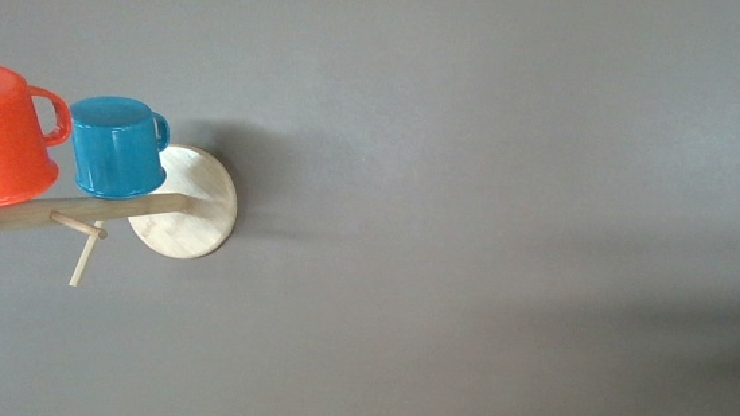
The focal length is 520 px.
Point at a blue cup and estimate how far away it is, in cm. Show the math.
Pixel: (121, 136)
Edges: (119, 97), (119, 198)
Size in pixels = 198 - 97 = 101 px
True size ≈ 9.0 cm
Distance = focal length · true size / size in pixels = 520 · 9.0 / 101 = 46.3 cm
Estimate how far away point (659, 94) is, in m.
0.560
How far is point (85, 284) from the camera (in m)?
0.628
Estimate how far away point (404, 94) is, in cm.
57.5
